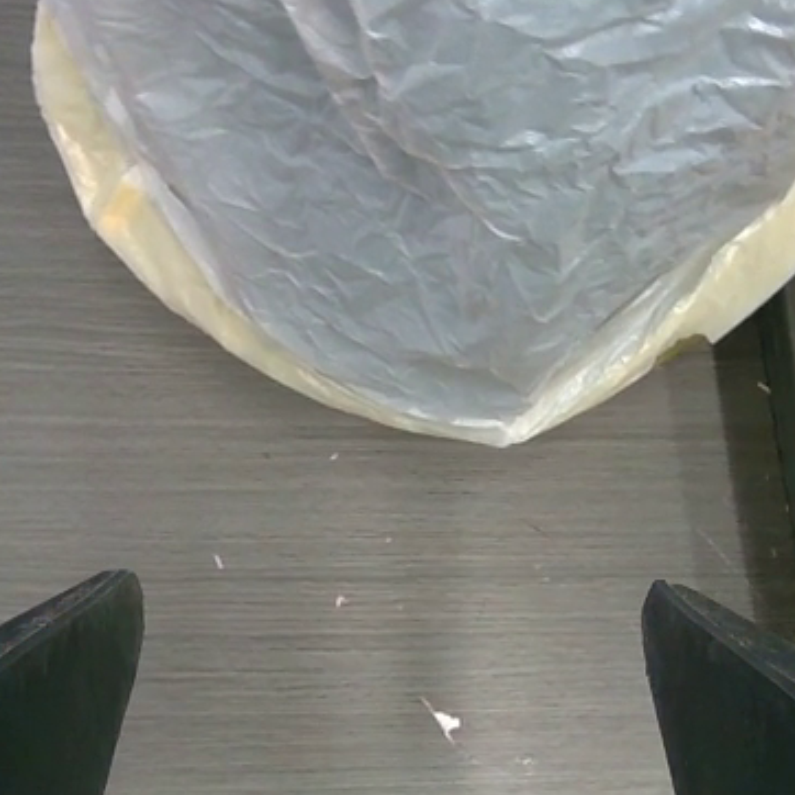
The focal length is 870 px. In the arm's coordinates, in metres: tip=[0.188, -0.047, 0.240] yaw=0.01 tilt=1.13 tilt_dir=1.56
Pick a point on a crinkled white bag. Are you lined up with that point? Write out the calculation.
Crinkled white bag: pixel (449, 194)
Spot straight below the gripper: (373, 667)
Error right in the image ≈ 0.013 m
Error up in the image ≈ 0.091 m
Image right, in the arm's axes = (cos(yaw), sin(yaw)) = (cos(0.01), sin(0.01)) = (1.000, 0.010)
Image up, in the arm's axes = (-sin(yaw), cos(yaw)) = (-0.010, 1.000)
Move = error right × image right + error up × image up = 0.013 × (1.000, 0.010) + 0.091 × (-0.010, 1.000) = (0.012, 0.091) m
Target = tip + move = (0.188, -0.047) + (0.012, 0.091) = (0.200, 0.044) m
Distance to move = √(0.012² + 0.091²) = 0.092 m
Lined up (within 0.02 m)? 0.092 ≥ 0.02, so no
